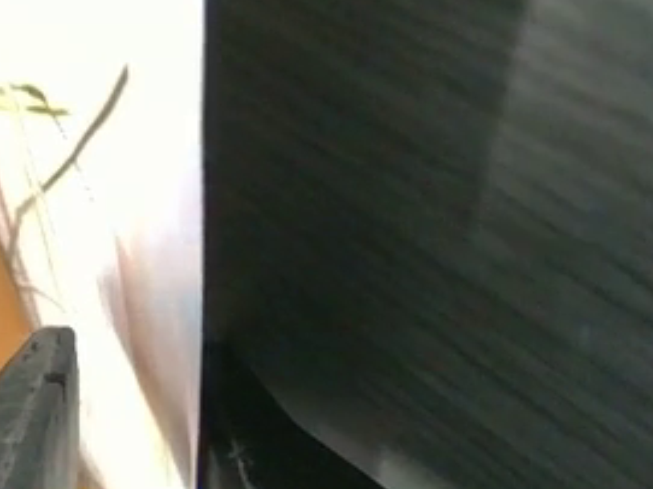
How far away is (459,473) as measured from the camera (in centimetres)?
11.4

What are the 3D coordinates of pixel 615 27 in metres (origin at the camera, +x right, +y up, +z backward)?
(0.017, 0.013, -0.064)

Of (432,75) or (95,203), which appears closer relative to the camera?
(432,75)

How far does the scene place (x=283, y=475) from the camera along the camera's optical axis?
0.092 meters

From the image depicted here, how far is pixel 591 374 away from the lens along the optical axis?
8.7 cm

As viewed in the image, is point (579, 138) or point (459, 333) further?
point (459, 333)

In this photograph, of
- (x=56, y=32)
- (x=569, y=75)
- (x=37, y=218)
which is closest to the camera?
(x=569, y=75)

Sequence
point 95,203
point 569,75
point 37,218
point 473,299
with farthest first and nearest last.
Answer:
point 37,218, point 95,203, point 473,299, point 569,75

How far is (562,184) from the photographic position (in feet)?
0.249

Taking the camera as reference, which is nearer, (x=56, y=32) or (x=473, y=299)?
(x=473, y=299)

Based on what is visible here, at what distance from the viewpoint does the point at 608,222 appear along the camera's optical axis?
0.075 metres

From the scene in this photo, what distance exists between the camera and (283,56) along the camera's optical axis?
3.56 inches

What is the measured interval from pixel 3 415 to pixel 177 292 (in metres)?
0.034

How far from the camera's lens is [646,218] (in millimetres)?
72

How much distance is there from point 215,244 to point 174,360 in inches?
1.18

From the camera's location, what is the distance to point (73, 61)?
116 millimetres

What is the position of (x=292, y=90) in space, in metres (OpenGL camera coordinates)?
(-0.003, 0.014, -0.093)

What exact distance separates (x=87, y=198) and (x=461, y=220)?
6.8 cm

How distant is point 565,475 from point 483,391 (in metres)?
0.010

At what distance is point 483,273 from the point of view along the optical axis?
0.089 meters

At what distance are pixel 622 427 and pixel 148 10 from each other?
2.17 inches

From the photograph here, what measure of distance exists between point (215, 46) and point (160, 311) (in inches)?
2.13

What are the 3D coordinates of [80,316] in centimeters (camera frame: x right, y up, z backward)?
(-4.3, -1.3, -17.7)
